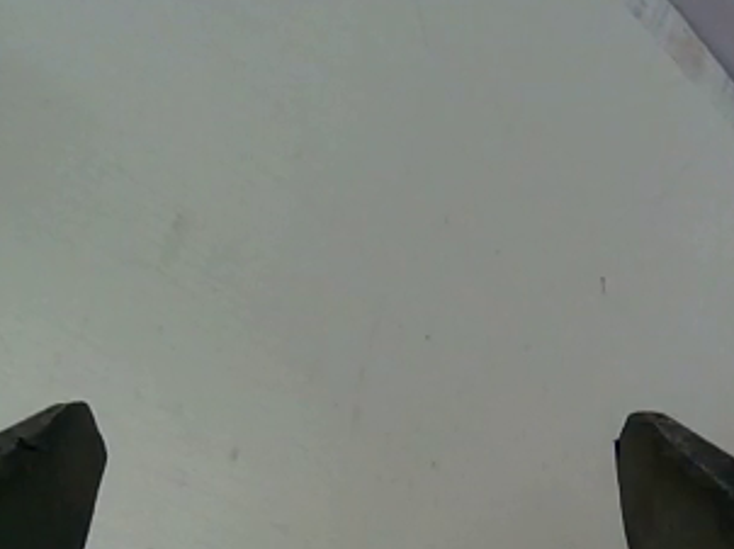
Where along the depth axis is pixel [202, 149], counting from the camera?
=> 40.4 cm
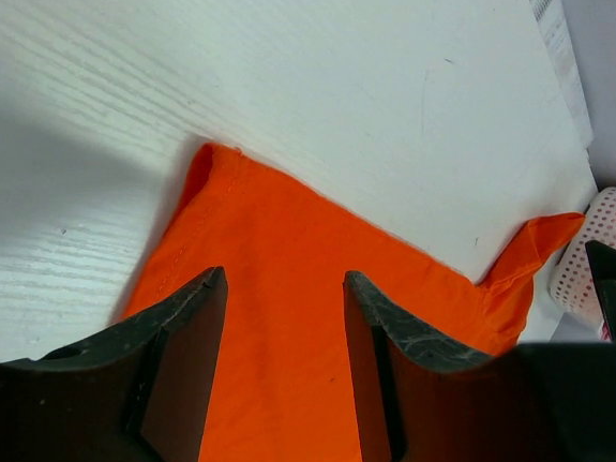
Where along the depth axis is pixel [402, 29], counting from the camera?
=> 23.6 cm
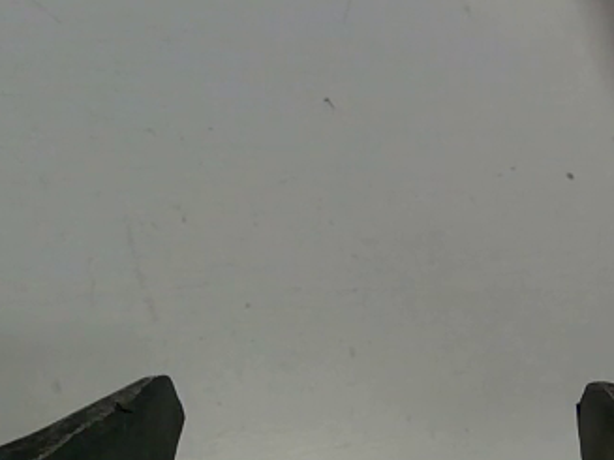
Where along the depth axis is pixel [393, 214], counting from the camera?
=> 50.3 cm
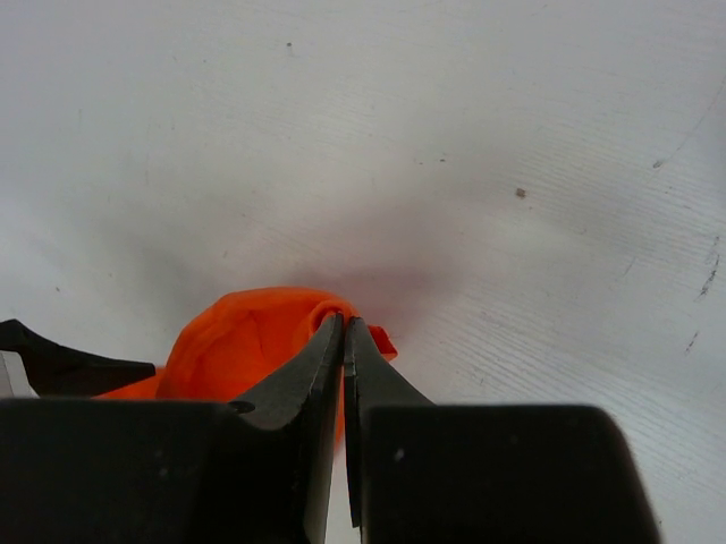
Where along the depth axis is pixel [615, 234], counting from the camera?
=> 25.7 cm
